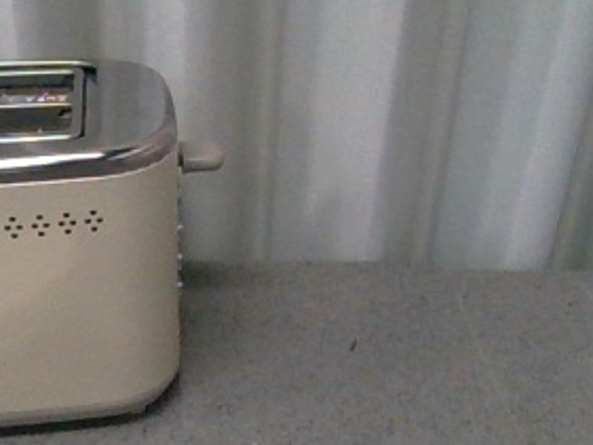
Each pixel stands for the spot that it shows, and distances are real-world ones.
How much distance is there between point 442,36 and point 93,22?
0.843 ft

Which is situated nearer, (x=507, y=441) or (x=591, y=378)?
(x=507, y=441)

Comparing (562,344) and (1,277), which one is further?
(562,344)

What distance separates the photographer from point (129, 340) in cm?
46.2

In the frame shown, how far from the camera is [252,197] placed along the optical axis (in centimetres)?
70.2

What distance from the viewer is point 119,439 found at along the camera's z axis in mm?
488

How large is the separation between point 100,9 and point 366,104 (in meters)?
0.210

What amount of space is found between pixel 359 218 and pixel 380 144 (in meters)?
0.067

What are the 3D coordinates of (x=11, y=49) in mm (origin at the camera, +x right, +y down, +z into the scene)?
(-203, -124, 580)

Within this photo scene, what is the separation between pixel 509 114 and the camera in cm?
65.5

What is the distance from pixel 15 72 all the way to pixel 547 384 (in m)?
0.390

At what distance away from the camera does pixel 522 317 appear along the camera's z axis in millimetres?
631

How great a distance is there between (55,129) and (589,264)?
0.484 metres

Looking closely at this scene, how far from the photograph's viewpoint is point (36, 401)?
465 mm

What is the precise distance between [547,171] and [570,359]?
14.8 cm

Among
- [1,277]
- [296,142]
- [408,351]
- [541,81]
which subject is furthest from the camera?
[296,142]

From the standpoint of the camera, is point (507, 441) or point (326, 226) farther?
point (326, 226)

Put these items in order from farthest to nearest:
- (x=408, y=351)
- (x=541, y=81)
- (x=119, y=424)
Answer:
(x=541, y=81)
(x=408, y=351)
(x=119, y=424)

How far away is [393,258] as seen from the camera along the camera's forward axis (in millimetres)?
705

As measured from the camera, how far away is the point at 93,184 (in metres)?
0.406

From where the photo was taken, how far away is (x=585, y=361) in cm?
58.7

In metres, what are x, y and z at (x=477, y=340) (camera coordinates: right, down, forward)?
(0.123, 0.082, 0.600)

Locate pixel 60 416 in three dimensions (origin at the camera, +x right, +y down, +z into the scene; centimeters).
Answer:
(-13.8, 11.4, 47.6)
